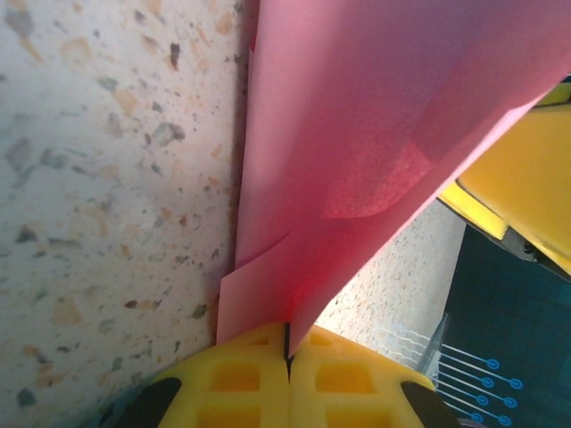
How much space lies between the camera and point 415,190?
64 mm

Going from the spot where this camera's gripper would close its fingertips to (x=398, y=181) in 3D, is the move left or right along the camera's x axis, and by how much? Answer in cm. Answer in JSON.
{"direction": "right", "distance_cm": 2.1}

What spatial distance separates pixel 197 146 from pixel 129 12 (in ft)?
0.07

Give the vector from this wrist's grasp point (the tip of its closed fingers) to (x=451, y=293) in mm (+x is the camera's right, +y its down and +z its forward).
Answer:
(304, 113, 540)

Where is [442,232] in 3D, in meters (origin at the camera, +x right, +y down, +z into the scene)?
(0.154, 0.018, 0.339)

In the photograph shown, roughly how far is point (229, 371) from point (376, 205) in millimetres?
45

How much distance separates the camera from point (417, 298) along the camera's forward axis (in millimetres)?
301

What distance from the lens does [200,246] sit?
68mm

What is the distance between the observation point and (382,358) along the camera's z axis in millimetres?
70

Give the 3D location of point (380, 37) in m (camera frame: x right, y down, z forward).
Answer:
(0.018, -0.033, 0.065)

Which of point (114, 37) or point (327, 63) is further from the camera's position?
point (327, 63)

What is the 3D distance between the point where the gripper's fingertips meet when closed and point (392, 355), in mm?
205

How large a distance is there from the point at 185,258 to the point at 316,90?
1.64 inches

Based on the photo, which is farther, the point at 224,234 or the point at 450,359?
the point at 450,359

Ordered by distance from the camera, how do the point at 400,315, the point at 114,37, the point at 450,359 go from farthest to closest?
the point at 450,359 → the point at 400,315 → the point at 114,37

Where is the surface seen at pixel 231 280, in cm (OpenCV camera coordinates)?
(-1.2, 1.5, 7.5)

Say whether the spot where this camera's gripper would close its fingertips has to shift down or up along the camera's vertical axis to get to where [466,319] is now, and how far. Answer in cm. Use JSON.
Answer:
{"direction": "down", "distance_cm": 15.8}

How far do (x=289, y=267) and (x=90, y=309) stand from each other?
0.04m

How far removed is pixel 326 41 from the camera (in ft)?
0.22

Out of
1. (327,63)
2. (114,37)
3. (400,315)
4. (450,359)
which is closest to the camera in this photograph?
(114,37)

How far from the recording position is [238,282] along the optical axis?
7.6 centimetres

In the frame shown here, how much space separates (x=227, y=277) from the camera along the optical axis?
75 mm

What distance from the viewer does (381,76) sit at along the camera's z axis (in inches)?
2.63

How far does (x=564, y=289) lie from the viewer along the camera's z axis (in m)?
0.54

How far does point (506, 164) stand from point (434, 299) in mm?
385

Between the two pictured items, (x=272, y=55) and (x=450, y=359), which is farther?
(x=450, y=359)

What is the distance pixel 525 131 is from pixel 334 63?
38mm
